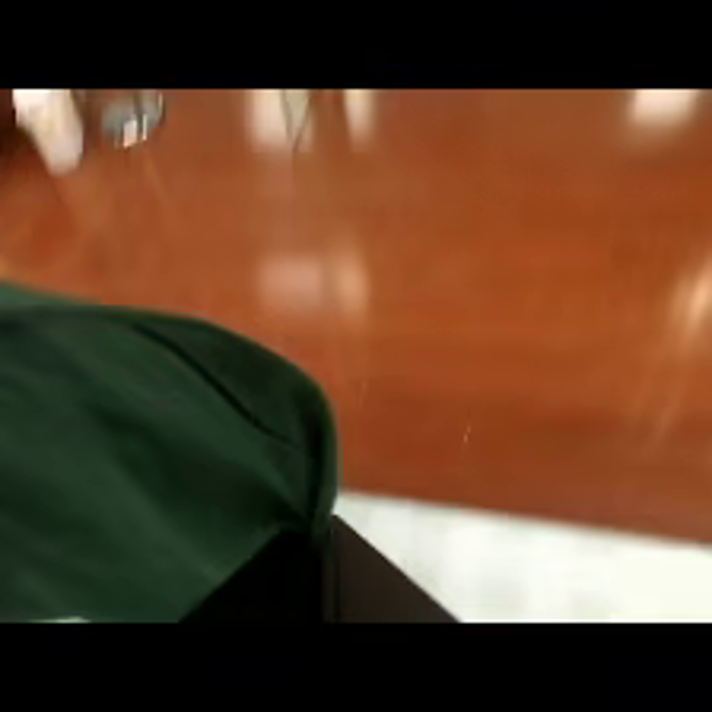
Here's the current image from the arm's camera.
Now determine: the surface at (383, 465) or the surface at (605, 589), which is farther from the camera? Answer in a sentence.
The surface at (383, 465) is further away.

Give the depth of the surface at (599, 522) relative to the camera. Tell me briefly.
66.8 centimetres.

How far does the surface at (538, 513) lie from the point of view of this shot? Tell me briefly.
68.5 centimetres.

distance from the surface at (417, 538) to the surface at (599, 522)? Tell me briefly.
Approximately 16.5 centimetres.

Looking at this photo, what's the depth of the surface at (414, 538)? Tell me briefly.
Depth: 69.8 centimetres.

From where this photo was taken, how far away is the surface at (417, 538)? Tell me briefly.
Somewhere near 69.8 centimetres.

